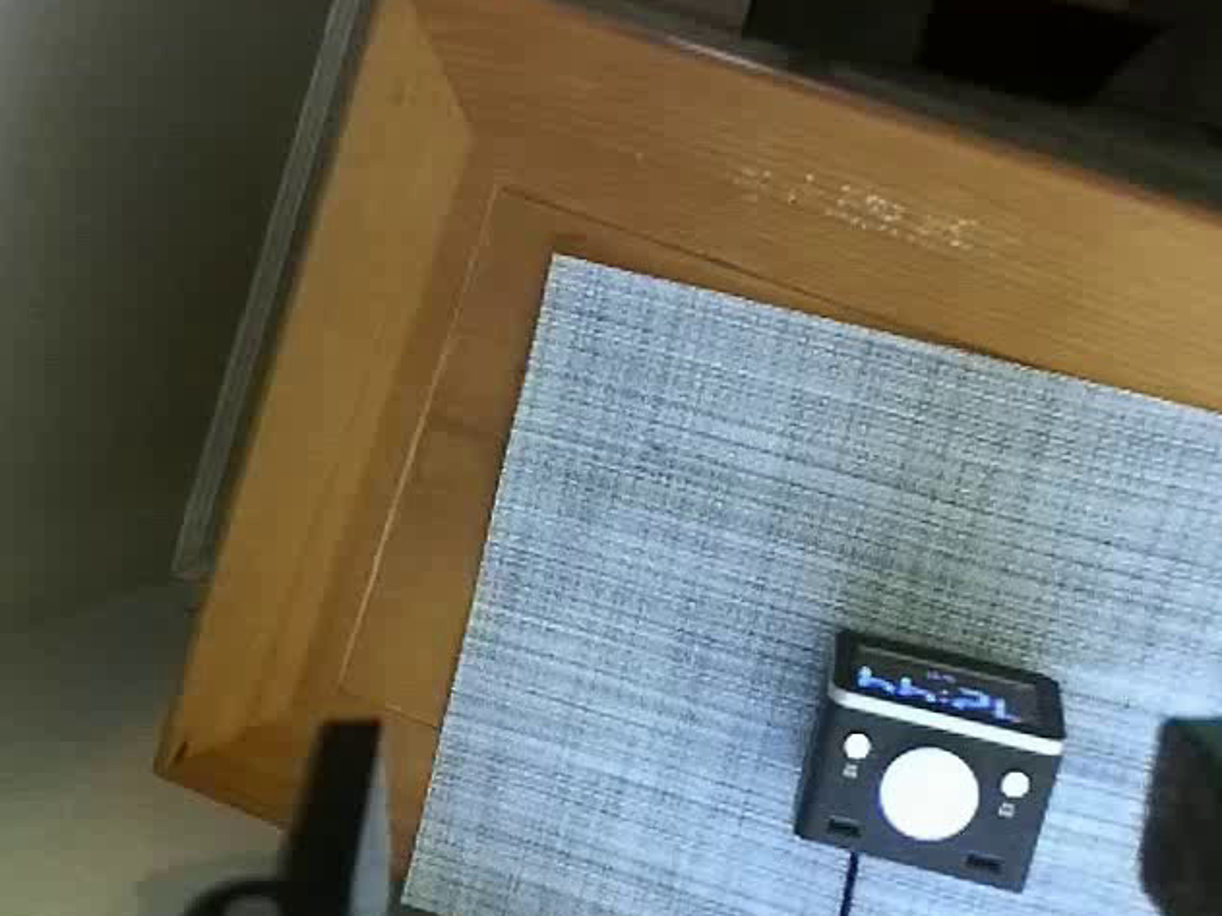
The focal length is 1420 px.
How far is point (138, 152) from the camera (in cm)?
97.0
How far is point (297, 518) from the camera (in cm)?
71.5
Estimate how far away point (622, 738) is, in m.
0.684
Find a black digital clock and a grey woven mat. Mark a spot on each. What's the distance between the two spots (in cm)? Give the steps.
Black digital clock: at (936, 760), depth ~ 58.3 cm
Grey woven mat: at (688, 529), depth ~ 65.9 cm
Gap in the image plane ~ 13.4 cm
Depth gap = 65.9 - 58.3 = 7.6 cm
Straight-line distance = sqrt(gap in the image plane**2 + depth gap**2) = sqrt(13.4**2 + 7.6**2) = 15.4 cm
